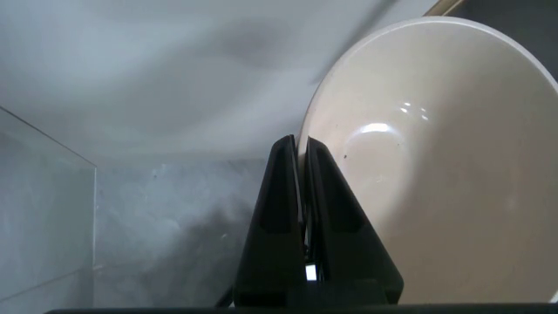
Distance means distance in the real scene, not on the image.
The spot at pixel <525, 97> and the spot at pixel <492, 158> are 3.8 centimeters apart.
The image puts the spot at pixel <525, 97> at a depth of 14.7 centimeters.
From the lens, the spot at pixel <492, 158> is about 16.8 centimeters away.
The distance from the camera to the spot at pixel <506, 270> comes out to 14.7 centimeters.
